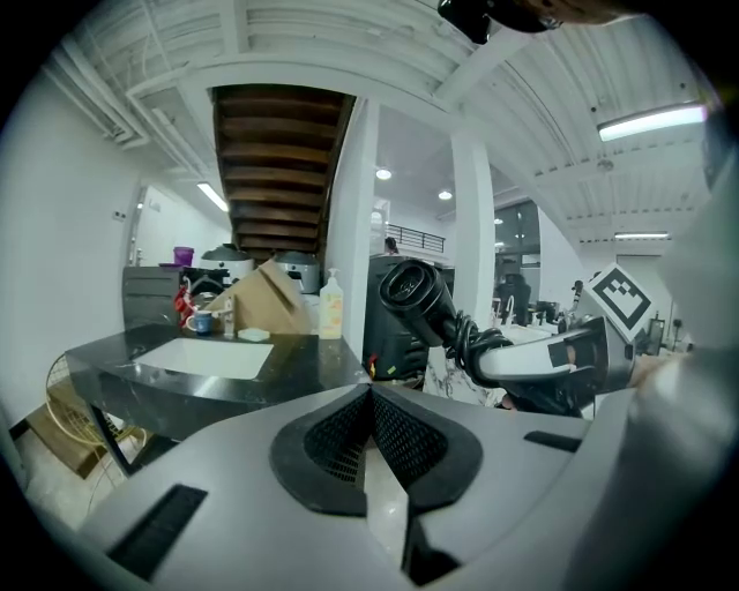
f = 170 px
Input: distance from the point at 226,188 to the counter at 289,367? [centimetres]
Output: About 243.3cm apart.
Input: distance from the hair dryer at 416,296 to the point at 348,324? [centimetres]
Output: About 99.0cm apart.
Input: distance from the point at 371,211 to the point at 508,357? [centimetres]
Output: About 112.9cm apart.
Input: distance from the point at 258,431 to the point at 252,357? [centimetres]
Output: About 54.4cm apart.
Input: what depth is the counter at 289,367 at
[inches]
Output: Looks like 17.4in.
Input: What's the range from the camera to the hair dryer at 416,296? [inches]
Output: Approximately 6.6in.
